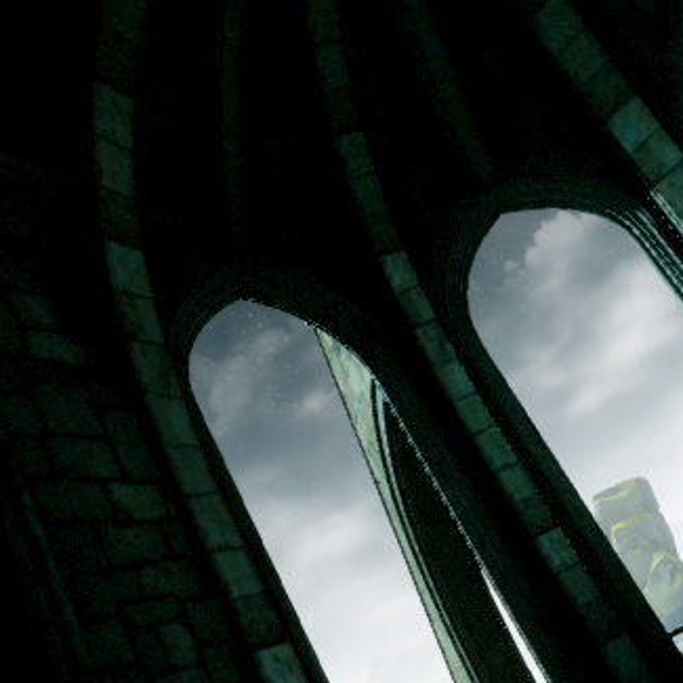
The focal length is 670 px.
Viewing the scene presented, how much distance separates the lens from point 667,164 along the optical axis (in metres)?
7.29

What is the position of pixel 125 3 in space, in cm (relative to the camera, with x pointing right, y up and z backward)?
(-170, 264, -632)

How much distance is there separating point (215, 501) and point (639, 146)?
5797 millimetres

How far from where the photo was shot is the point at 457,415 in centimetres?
705

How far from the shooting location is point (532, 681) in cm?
848

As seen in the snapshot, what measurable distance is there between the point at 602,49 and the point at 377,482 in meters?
6.09

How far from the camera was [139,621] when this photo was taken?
3990 mm

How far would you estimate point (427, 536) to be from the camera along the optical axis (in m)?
8.85

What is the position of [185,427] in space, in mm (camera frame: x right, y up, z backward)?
(-1202, -718, -5421)

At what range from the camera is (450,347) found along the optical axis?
24.3 ft

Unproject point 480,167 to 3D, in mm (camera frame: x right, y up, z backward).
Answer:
(1708, 2011, -8477)

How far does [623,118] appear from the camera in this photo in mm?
7502

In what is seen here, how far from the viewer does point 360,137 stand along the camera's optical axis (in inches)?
307

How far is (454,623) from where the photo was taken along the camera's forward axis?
28.7 feet

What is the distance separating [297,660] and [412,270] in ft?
14.9
